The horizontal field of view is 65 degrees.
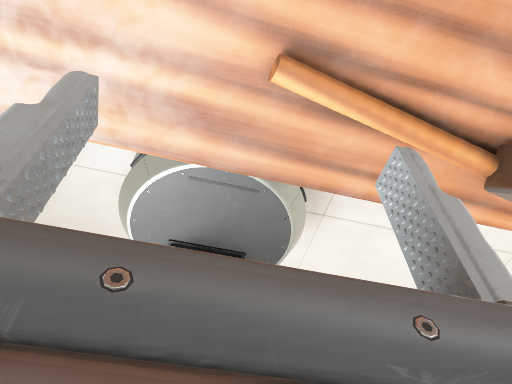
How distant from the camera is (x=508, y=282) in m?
0.102

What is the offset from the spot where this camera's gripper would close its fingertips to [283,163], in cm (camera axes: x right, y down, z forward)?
(3.1, -0.8, 26.8)

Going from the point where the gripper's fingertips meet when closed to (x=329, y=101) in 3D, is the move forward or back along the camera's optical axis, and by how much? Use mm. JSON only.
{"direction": "forward", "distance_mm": 199}

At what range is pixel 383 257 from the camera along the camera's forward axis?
5.152 ft

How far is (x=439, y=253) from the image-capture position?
115 millimetres

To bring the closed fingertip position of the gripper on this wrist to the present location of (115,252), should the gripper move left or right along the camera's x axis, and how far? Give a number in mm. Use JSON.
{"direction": "left", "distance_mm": 20}

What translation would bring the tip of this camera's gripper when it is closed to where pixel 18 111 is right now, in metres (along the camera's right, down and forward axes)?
(-0.061, 0.000, -0.044)

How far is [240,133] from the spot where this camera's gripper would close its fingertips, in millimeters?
249

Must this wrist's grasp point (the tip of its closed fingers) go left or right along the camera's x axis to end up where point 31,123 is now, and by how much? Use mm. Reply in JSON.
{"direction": "left", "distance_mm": 56}

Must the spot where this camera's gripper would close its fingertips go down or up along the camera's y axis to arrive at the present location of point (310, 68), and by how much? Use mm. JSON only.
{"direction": "up", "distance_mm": 85}

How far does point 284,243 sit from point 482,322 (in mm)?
1104

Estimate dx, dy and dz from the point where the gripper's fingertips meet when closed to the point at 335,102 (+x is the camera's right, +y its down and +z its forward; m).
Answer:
(0.072, -0.057, 0.199)

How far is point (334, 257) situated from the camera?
156.9 centimetres

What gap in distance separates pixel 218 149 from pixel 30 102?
7.17 inches

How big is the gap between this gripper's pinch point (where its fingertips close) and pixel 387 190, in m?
0.057

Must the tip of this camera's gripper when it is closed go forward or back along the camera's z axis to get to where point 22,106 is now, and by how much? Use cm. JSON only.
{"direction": "back", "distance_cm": 4.2}

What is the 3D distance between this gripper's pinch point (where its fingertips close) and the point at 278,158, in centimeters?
26.5

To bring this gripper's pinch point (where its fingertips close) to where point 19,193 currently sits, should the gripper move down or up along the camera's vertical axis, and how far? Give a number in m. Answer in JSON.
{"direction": "down", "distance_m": 0.022}

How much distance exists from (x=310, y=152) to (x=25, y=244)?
36.6 centimetres

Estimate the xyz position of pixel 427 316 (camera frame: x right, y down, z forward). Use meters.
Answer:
(0.029, 0.021, 0.068)
